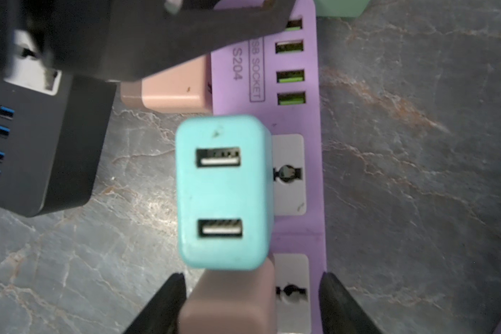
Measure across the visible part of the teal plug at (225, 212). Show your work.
Real size ≈ 4.0 cm
Endpoints: (223, 116), (227, 269)
Size in pixels = sqrt((227 - 223)^2 + (269 - 116)^2) = 153 px
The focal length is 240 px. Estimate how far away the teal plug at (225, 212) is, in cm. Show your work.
Distance from the camera = focal length * real size / size in pixels = 240 * 4.0 / 153 = 6.3 cm
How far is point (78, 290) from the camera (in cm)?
15.5
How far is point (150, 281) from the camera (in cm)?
14.9
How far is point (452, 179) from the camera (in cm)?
12.7
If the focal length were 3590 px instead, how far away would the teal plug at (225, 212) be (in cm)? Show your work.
Distance from the camera = focal length * real size / size in pixels = 3590 * 4.0 / 153 = 93.9 cm
